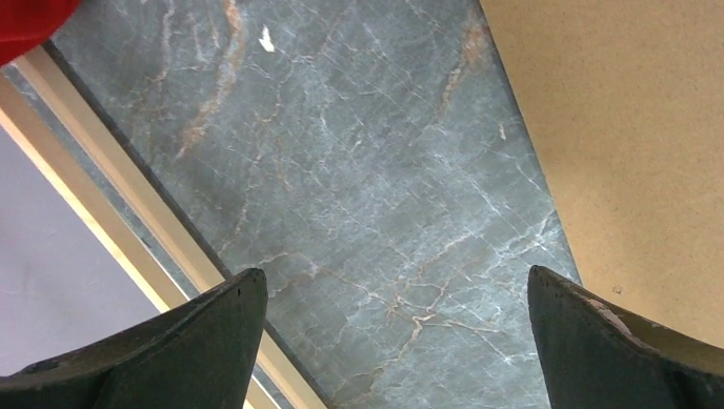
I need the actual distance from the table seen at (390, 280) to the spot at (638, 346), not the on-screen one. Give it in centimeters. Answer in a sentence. My estimate is 17.4 cm.
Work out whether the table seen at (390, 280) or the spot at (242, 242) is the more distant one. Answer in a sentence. The spot at (242, 242) is deeper.
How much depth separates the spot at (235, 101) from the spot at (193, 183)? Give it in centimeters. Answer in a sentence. I'd say 4.3 cm.
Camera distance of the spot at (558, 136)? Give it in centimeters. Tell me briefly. Estimated at 17.1 cm.
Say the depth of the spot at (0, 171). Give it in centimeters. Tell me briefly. Roughly 33.8 cm from the viewpoint.
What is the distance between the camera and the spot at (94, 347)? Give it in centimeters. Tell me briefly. About 8.8 cm from the camera.
